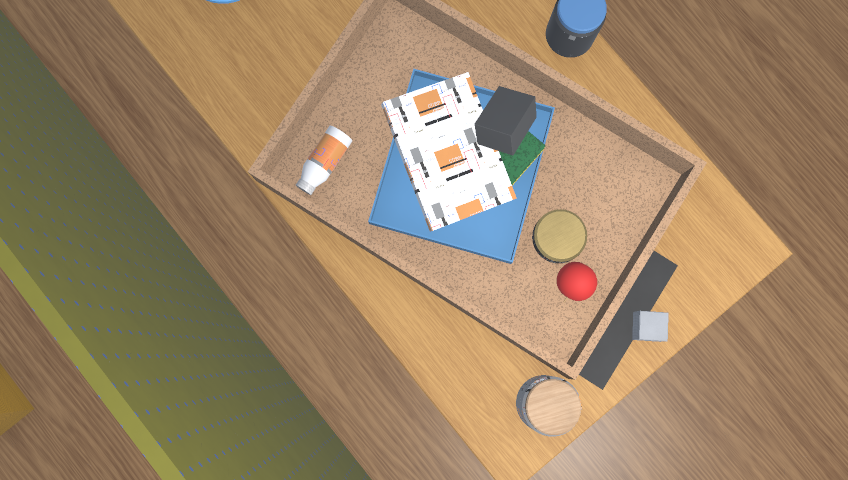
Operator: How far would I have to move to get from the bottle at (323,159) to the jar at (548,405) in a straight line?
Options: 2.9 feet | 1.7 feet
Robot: 1.7 feet
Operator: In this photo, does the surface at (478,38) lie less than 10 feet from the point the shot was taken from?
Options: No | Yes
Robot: Yes
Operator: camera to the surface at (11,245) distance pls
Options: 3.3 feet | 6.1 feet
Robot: 3.3 feet
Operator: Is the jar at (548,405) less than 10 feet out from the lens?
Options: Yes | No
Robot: Yes
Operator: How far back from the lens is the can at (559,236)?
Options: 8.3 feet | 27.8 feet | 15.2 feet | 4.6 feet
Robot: 4.6 feet
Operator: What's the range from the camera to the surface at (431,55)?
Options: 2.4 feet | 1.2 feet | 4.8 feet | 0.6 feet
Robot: 4.8 feet
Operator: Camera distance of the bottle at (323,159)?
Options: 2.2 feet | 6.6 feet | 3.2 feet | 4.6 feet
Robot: 4.6 feet
